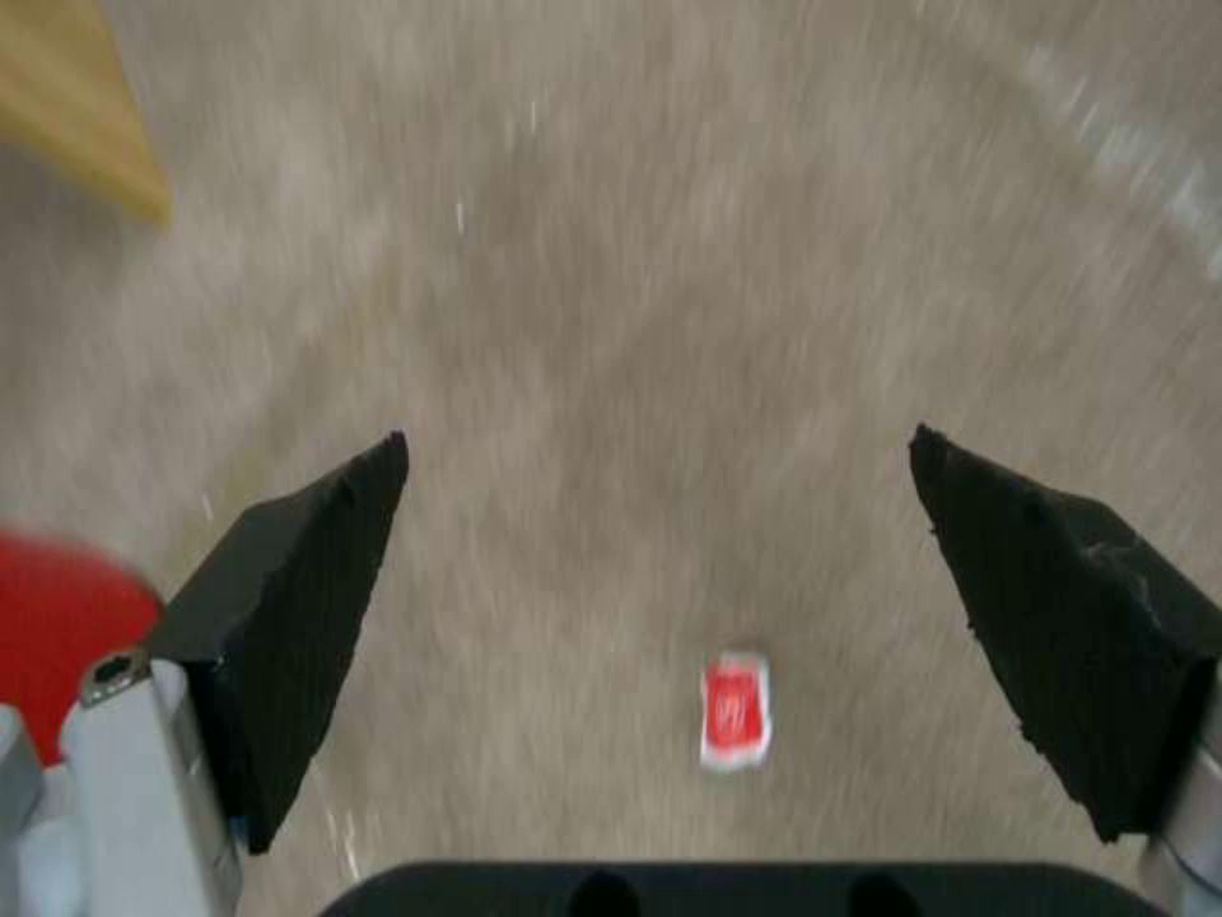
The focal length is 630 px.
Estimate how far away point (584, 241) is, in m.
0.479
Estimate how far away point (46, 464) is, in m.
0.680
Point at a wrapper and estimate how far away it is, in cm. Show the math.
Pixel: (736, 710)
Edge pixels: (703, 711), (770, 711)
Span in the image = 770 − 703 = 67 px
Real span ≈ 4.0 cm
Distance from the camera = focal length × real span / span in the image = 630 × 4.0 / 67 = 37.6 cm
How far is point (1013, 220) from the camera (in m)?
0.371
